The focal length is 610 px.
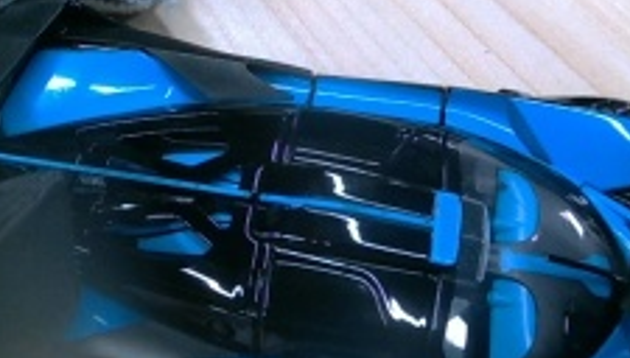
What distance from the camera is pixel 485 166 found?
0.343ft

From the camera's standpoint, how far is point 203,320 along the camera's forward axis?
0.092 m

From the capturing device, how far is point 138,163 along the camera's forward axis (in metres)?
0.100

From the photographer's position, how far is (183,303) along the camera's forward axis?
0.092 meters

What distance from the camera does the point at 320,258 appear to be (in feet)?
0.297

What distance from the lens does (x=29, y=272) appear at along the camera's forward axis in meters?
0.071

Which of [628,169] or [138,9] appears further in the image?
[138,9]

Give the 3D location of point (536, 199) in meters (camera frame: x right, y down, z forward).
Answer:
(0.038, 0.004, 0.105)

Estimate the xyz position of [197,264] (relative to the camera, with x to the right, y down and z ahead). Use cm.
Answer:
(-1.8, 1.3, 9.3)

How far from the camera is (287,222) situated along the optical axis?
9.2 cm

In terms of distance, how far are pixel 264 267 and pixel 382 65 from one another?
0.071 meters

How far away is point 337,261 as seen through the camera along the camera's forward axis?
0.297ft

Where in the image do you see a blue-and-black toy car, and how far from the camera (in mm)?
(337,258), 90 mm

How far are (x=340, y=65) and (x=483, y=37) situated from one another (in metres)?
0.036

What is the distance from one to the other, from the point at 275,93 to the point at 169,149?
0.021m

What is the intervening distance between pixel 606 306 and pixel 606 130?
0.031 metres

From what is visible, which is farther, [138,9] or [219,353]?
[138,9]

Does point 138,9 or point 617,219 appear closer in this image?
point 617,219
